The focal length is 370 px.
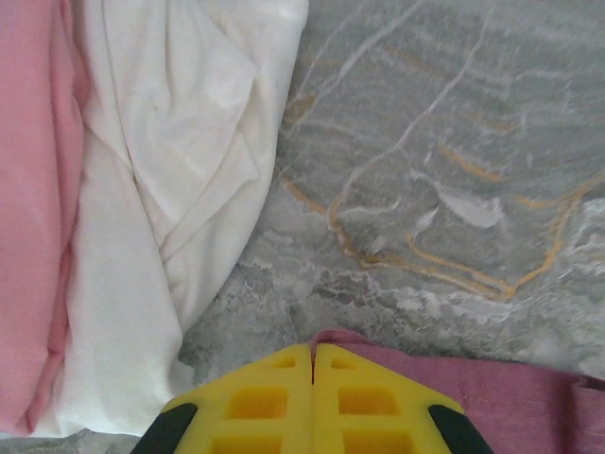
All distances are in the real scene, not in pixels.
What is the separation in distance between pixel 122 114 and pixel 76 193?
0.037m

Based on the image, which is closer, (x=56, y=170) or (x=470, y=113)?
(x=56, y=170)

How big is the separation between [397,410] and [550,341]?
12.4cm

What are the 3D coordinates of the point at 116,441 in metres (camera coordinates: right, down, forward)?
(-0.088, 0.098, 0.169)

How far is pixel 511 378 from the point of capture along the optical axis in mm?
150

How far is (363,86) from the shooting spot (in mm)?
166

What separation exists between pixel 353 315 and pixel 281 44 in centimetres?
11.9

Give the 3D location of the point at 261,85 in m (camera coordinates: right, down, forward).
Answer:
(-0.019, -0.059, 0.154)

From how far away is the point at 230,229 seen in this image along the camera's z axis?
0.155 metres

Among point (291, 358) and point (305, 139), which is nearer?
point (291, 358)

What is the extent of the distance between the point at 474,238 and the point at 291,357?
10.8cm

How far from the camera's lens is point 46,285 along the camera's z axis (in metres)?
0.140

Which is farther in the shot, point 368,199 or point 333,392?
point 368,199

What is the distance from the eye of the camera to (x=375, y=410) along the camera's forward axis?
0.072m

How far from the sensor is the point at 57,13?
5.57 inches

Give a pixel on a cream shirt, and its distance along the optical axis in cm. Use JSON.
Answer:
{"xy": [181, 189], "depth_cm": 15.1}

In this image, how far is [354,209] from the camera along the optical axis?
16.4 centimetres

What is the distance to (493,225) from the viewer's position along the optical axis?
0.157m
